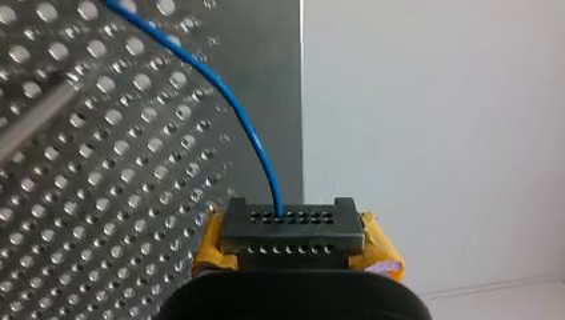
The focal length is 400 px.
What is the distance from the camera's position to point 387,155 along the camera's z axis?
98.7cm

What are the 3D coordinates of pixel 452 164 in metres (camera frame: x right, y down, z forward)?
(0.440, -0.017, 1.053)

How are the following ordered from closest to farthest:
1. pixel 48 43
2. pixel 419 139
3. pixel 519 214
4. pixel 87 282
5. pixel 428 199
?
1. pixel 48 43
2. pixel 87 282
3. pixel 419 139
4. pixel 428 199
5. pixel 519 214

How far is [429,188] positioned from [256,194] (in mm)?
907

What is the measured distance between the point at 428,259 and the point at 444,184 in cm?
26.8

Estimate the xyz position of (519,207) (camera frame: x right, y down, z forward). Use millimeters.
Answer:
(681, 104, 1169)

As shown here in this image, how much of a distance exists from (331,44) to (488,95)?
1.466 ft

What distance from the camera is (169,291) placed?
12.06 inches

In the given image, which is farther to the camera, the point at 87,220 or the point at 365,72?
the point at 365,72

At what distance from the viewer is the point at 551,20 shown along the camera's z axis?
2.908 feet

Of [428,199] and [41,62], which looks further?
[428,199]

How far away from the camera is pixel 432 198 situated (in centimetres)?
110.2

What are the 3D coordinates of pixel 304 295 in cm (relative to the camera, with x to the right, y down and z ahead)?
(0.4, 2.5, 8.2)

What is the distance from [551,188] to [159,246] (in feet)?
3.986

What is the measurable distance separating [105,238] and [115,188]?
0.127 feet

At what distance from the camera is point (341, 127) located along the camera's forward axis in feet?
2.889

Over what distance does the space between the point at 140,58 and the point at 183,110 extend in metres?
0.037

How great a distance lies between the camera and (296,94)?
24.5 centimetres

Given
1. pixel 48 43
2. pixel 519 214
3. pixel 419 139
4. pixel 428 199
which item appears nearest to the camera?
pixel 48 43

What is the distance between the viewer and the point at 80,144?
0.242 meters

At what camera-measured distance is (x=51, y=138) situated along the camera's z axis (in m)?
0.238

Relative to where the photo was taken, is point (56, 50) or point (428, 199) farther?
point (428, 199)

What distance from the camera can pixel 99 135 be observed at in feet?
0.797
